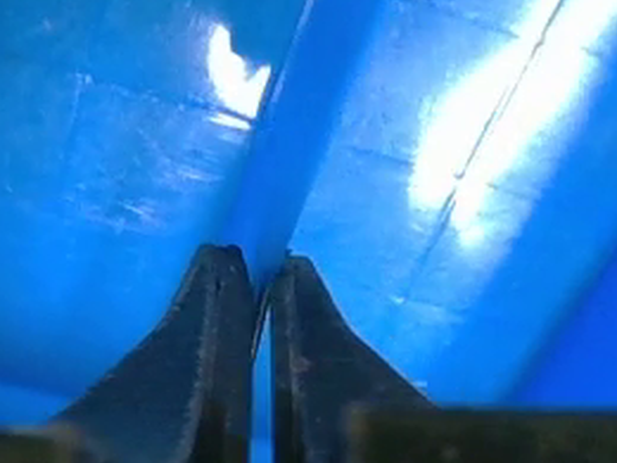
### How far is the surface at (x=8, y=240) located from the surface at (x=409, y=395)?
Roughly 128 mm in a straight line.

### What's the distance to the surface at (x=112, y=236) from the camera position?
Close to 195 mm.

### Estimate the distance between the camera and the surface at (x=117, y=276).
Around 202 mm.

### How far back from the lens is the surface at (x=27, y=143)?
That's 179 mm.

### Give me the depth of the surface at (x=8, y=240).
194 mm from the camera.

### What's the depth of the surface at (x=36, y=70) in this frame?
About 170 mm from the camera.

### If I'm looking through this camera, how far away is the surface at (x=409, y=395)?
Somewhere near 90 mm.

